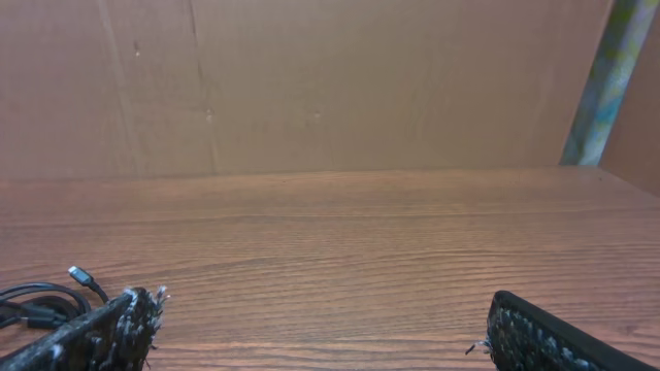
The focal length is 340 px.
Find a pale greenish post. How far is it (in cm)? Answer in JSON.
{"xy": [614, 72], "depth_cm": 58.2}
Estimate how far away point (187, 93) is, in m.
0.575
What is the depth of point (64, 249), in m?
0.427
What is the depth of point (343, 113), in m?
0.597
